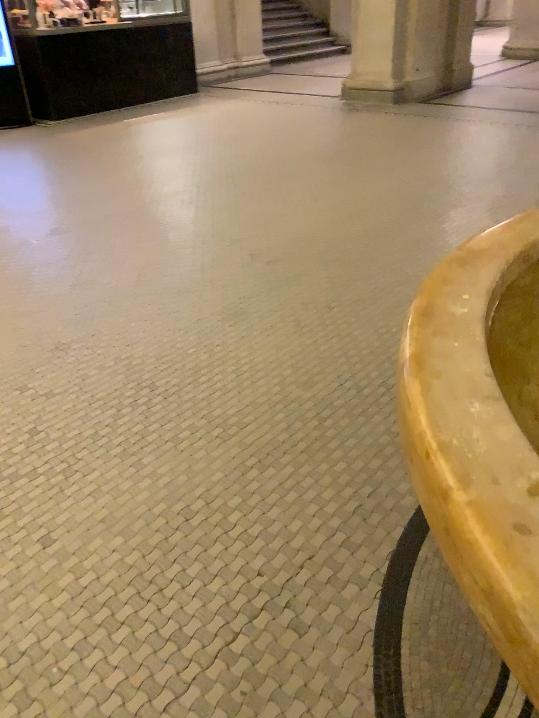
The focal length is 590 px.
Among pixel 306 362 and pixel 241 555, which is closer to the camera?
pixel 241 555

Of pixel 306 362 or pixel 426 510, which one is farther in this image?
pixel 306 362

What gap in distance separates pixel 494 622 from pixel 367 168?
184 inches

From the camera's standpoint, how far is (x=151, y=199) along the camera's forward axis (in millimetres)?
4367

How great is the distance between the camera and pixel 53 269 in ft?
11.0

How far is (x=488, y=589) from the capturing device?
23.1 inches

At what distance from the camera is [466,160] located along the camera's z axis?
4.95 metres

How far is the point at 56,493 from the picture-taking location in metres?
1.83

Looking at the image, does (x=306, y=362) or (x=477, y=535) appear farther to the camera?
(x=306, y=362)

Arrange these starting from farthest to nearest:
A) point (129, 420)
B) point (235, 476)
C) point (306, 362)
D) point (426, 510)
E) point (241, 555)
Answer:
point (306, 362) → point (129, 420) → point (235, 476) → point (241, 555) → point (426, 510)

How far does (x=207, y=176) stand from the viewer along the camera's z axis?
480 centimetres

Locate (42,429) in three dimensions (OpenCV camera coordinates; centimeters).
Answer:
(-80, 28, 211)

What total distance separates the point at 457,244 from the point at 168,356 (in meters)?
1.91

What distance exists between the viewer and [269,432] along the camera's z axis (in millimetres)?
2029

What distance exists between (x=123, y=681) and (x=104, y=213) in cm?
340

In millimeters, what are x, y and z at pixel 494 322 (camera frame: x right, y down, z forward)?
(455, -58, 1197)

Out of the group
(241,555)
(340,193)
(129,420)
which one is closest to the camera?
(241,555)

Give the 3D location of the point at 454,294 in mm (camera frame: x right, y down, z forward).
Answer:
(341, -104, 1088)

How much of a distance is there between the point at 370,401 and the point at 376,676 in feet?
3.35

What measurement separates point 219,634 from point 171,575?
218mm

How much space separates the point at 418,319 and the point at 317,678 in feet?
2.73

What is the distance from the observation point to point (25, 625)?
1446 millimetres

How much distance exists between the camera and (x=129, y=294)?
3014mm
